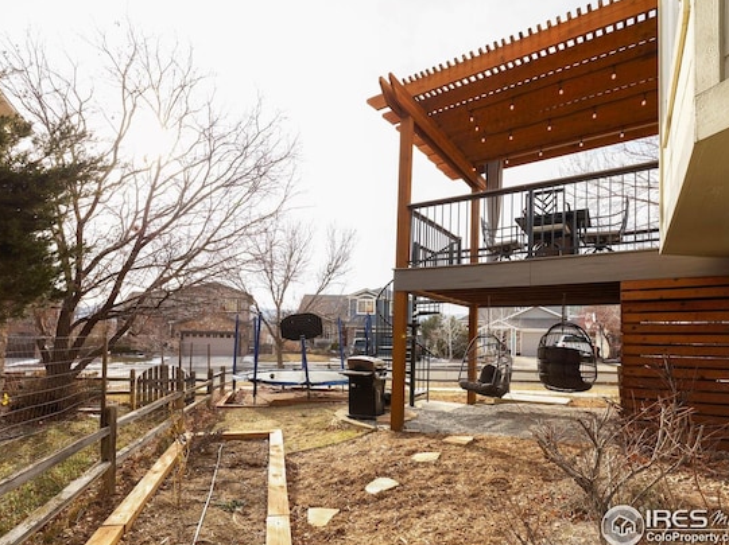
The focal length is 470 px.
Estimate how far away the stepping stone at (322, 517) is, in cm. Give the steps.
Edges: (306, 511), (338, 513)
Actual span ≈ 25.7 cm
Apparent span = √((338 - 306)² + (513 - 511)²) = 32 px
Depth = focal length × actual span / apparent span = 470 × 25.7 / 32 = 377.5 cm
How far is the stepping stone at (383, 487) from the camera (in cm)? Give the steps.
Edges: (365, 491), (396, 480)
Actual span ≈ 29.8 cm
Apparent span = √((396 - 365)² + (491 - 480)²) = 33 px
Depth = focal length × actual span / apparent span = 470 × 29.8 / 33 = 424.4 cm
